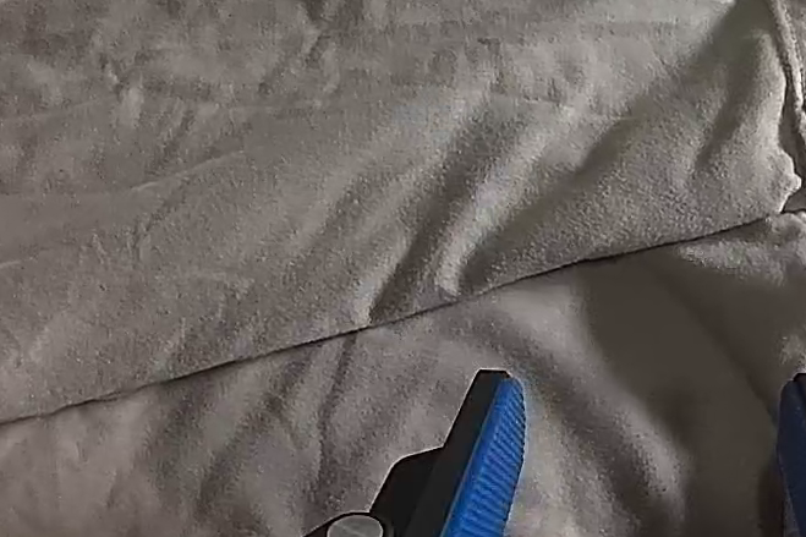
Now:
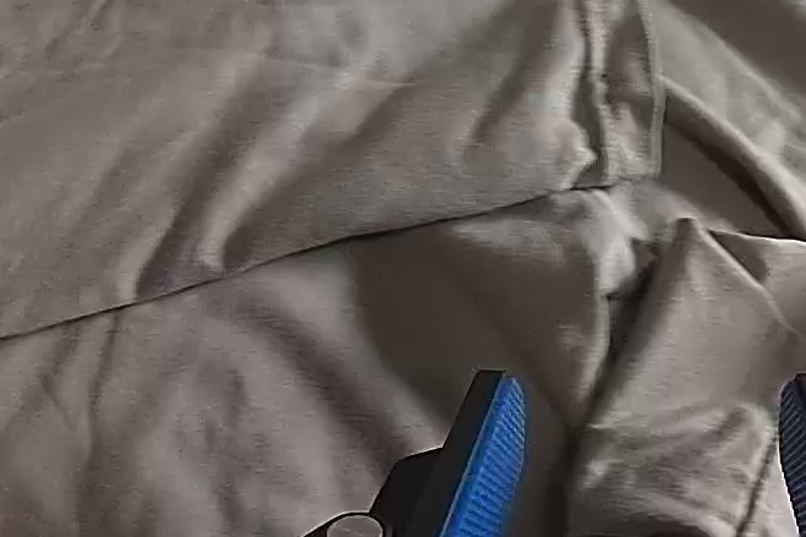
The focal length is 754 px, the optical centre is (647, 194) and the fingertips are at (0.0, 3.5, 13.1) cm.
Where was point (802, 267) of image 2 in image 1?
out of view
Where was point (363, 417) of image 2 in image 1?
[595, 429]
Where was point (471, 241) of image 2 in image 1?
[696, 262]
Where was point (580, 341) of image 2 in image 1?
[799, 351]
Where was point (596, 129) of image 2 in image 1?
[802, 156]
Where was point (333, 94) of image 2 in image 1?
[558, 128]
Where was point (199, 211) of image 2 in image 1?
[435, 239]
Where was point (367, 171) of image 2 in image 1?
[600, 199]
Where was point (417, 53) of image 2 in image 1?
[631, 88]
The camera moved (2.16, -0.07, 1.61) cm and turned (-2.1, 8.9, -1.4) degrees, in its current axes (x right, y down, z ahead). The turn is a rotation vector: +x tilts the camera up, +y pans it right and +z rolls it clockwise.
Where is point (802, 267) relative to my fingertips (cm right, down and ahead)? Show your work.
Same point in image 1: out of view, so can't triangulate
Depth ≈ 18.9 cm
Right of the camera = (x − centre x) × depth / focal length = (802 − 647) × 18.9 / 754 = 3.9 cm
Down from the camera = (y − centre y) × depth / focal length = (267 − 194) × 18.9 / 754 = 1.8 cm
Offset = (right, down, depth) − fingertips = (3.9, 1.8, 18.9) − (0.0, 3.5, 13.1) = (3.9, -1.7, 5.8) cm
Would closing now pinch that exact spot? no
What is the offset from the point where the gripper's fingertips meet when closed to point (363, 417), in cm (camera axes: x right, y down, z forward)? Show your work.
Same point in image 1: (595, 429)
Lens distortion: too large to triangulate
Depth ≈ 14.5 cm
Right of the camera ≈ -5.9 cm
Down from the camera ≈ 4.7 cm
Offset = (right, down, depth) − fingertips = (-5.9, 4.7, 14.5) − (0.0, 3.5, 13.1) = (-5.9, 1.2, 1.4) cm
Would closing now pinch that exact spot? no
